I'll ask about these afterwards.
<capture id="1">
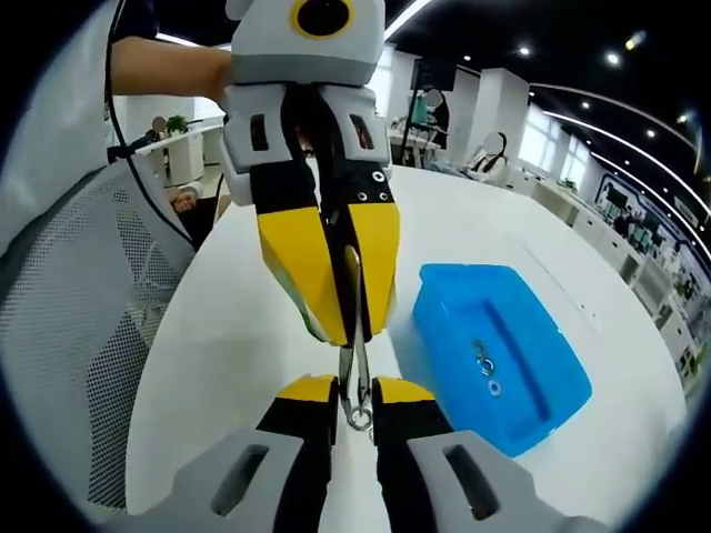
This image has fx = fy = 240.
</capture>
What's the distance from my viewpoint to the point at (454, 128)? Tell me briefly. 366.9 cm from the camera.
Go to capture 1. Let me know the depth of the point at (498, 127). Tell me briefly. Maybe 296.9 cm.
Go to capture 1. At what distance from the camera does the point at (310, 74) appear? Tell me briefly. About 8.9 cm.
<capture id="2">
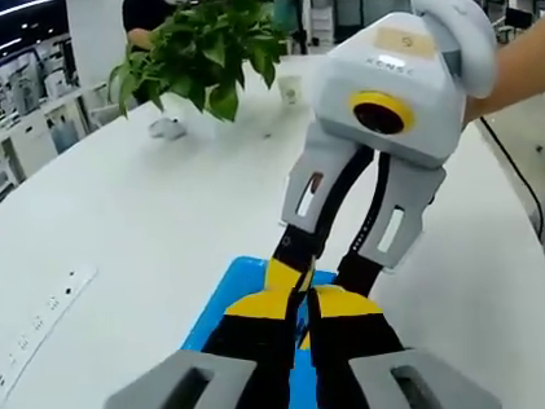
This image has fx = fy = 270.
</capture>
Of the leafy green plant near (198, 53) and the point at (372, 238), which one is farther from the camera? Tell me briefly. That would be the leafy green plant near (198, 53).
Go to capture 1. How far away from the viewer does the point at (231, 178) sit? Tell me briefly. I'd estimate 7.4 cm.
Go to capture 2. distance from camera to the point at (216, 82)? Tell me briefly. Approximately 47.4 cm.
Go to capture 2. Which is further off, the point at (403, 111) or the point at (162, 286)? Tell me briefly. The more distant is the point at (162, 286).
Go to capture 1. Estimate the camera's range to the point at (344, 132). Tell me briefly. The point at (344, 132) sits about 9.3 cm away.
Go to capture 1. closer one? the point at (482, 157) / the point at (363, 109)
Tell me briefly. It looks like the point at (363, 109) is nearer.
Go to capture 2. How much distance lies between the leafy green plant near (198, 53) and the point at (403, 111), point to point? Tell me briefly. It's about 43.7 cm.
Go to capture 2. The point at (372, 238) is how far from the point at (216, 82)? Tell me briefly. About 44.6 cm apart.
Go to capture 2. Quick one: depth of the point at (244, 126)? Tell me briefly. Estimated at 64.4 cm.
